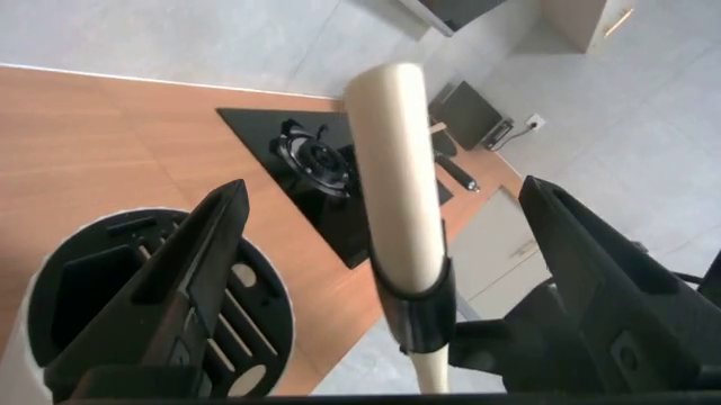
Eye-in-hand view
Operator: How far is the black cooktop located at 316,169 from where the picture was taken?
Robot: 30.9 inches
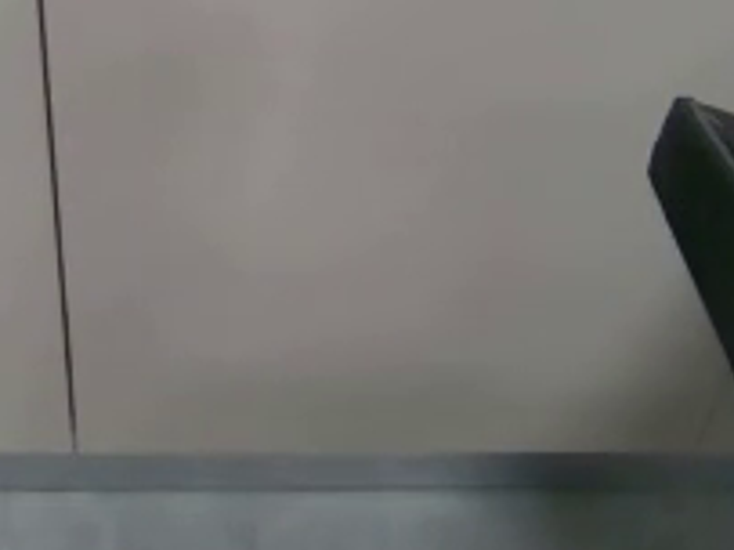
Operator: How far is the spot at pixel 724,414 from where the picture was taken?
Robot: 33.0 inches
